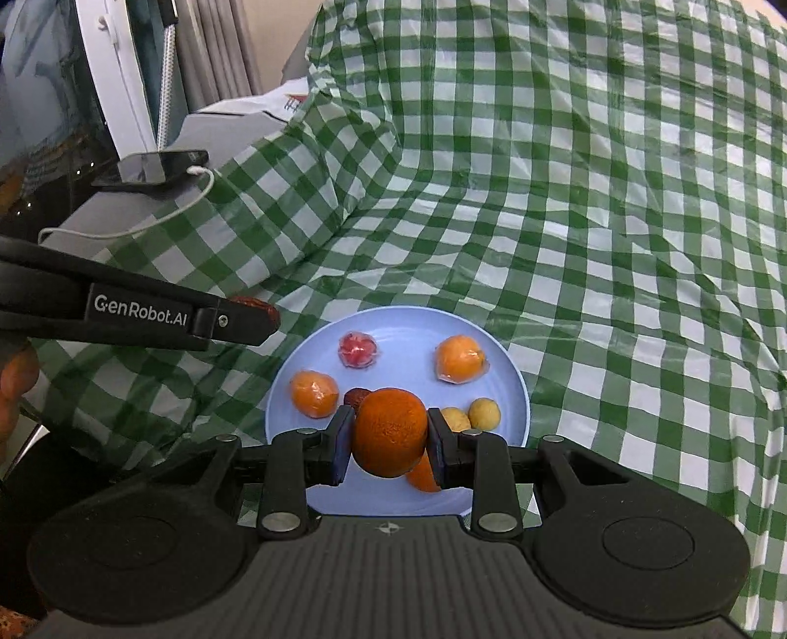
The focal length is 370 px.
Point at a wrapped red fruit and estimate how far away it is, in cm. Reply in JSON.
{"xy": [358, 348], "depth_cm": 30.5}
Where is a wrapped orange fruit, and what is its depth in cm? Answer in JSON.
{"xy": [460, 363], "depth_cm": 28.5}
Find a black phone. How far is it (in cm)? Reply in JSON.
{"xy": [153, 167], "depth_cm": 31.3}
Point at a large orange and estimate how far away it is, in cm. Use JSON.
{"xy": [390, 432], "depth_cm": 11.9}
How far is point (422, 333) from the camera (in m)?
0.330
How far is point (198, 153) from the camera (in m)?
0.322
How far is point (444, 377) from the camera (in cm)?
29.2
